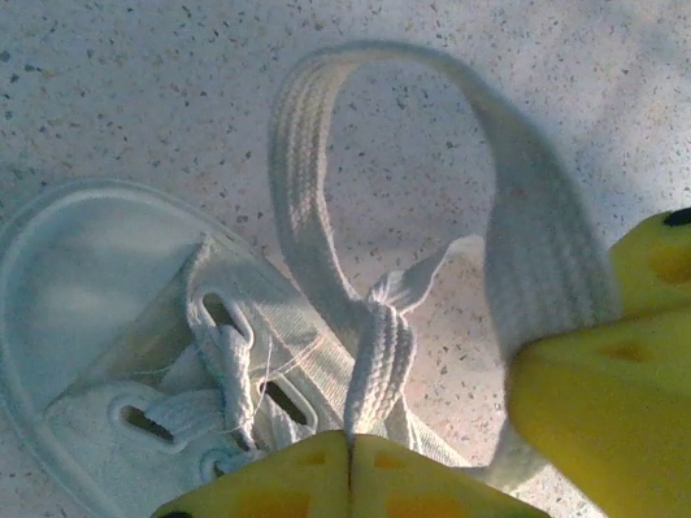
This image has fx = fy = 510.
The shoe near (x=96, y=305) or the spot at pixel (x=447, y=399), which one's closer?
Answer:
the shoe near (x=96, y=305)
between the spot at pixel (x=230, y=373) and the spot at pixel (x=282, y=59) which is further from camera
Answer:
the spot at pixel (x=282, y=59)
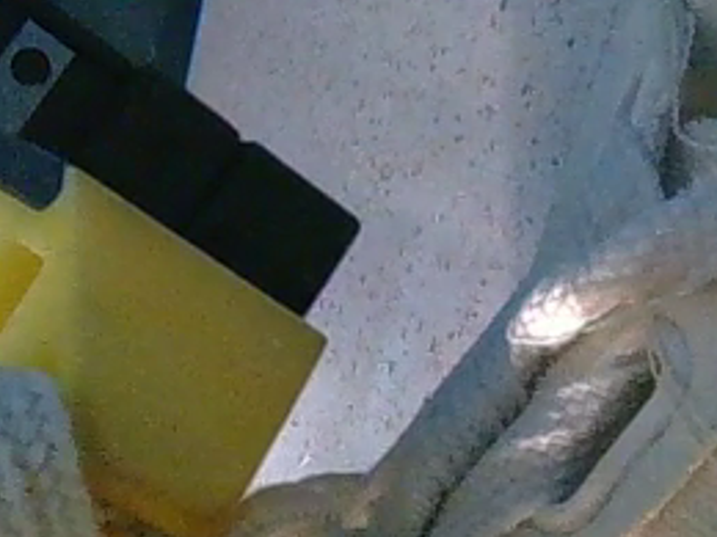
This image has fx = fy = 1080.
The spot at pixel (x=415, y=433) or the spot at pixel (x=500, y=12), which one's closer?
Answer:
the spot at pixel (x=415, y=433)
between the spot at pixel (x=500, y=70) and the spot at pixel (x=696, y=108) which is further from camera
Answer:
the spot at pixel (x=500, y=70)
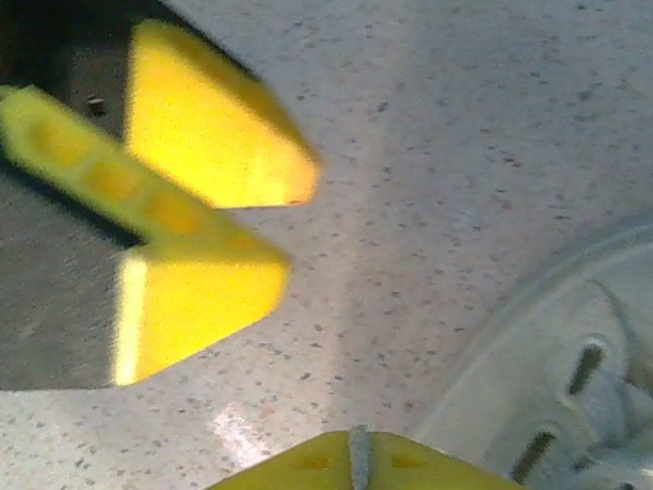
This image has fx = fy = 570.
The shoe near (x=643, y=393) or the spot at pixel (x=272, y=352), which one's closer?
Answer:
the shoe near (x=643, y=393)
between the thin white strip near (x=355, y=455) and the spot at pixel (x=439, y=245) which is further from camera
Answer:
the spot at pixel (x=439, y=245)
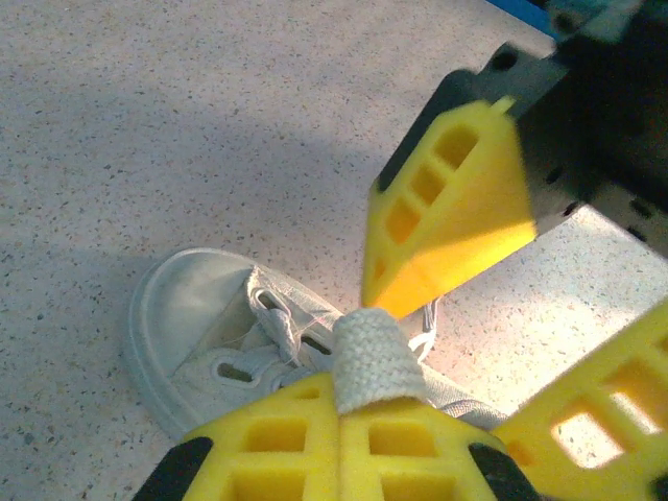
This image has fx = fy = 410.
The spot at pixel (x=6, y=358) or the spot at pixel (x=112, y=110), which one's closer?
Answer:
the spot at pixel (x=6, y=358)
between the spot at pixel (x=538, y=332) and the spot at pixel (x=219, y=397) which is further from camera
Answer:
the spot at pixel (x=538, y=332)
